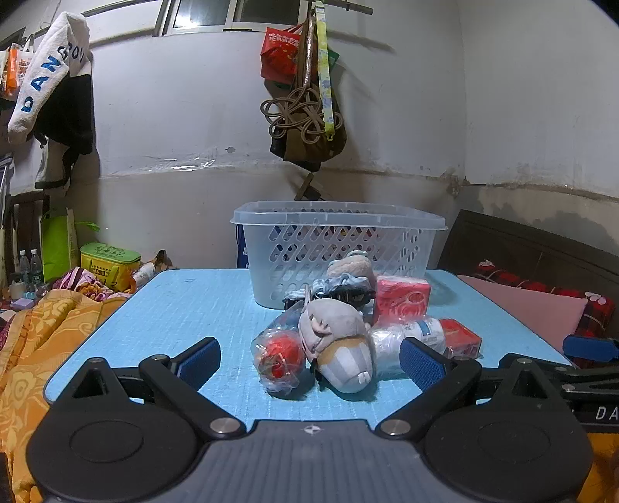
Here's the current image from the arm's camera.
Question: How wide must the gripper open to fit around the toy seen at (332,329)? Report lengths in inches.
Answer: About 2.0 in.

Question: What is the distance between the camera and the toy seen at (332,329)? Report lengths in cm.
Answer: About 20.8 cm.

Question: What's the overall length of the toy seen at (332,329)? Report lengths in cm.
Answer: About 7.5 cm.

